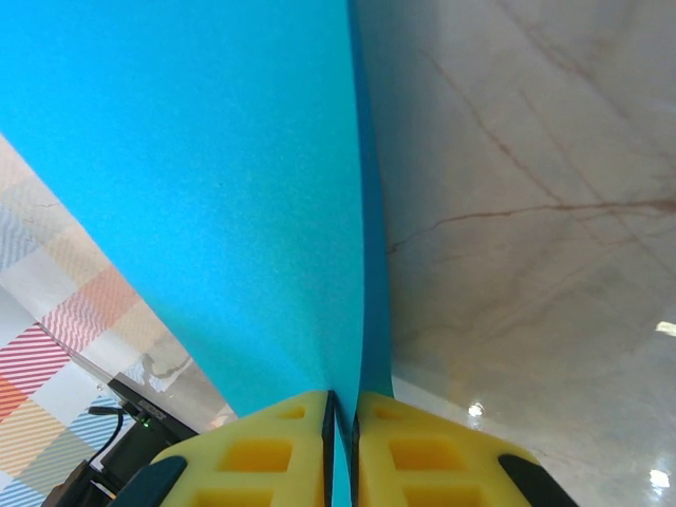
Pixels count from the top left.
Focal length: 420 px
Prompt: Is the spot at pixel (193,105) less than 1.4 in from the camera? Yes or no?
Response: No

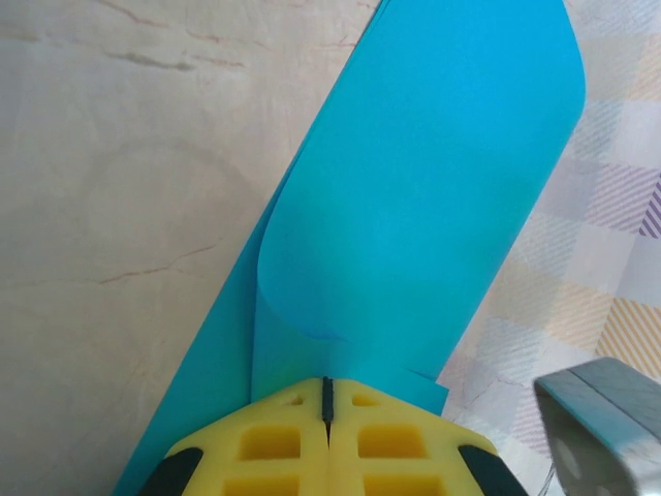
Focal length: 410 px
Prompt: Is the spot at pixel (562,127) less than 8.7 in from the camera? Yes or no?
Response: Yes

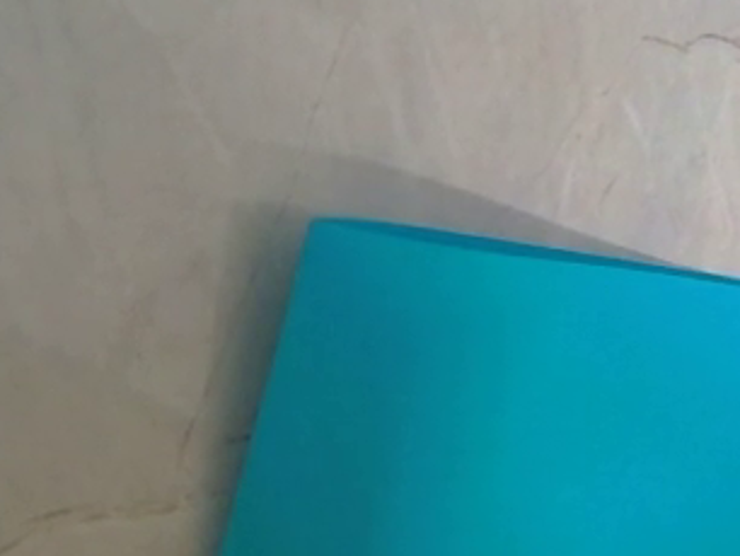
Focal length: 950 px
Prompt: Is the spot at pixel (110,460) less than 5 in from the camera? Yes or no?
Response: Yes

